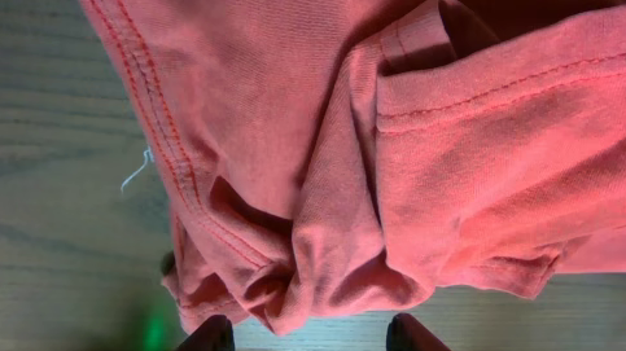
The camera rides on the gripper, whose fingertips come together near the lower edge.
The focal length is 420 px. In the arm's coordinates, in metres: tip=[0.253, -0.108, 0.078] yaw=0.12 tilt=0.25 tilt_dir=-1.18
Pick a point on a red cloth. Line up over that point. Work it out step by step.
Red cloth: at (430, 121)
Where the gripper would land: (295, 150)
Offset right in the image ≈ 0.045 m
Offset up in the image ≈ 0.016 m
Image right, in the arm's axes = (cos(yaw), sin(yaw)) = (cos(0.12), sin(0.12)) = (0.993, 0.120)
Image up, in the arm's axes = (-sin(yaw), cos(yaw)) = (-0.120, 0.993)
Move = offset right × image right + offset up × image up = 0.045 × (0.993, 0.120) + 0.016 × (-0.120, 0.993) = (0.043, 0.021) m
Goal = tip + move = (0.253, -0.108) + (0.043, 0.021) = (0.296, -0.087) m
Length of the move = √(0.043² + 0.021²) = 0.048 m
Already lined up (within 0.02 m)? 0.048 ≥ 0.02, so no
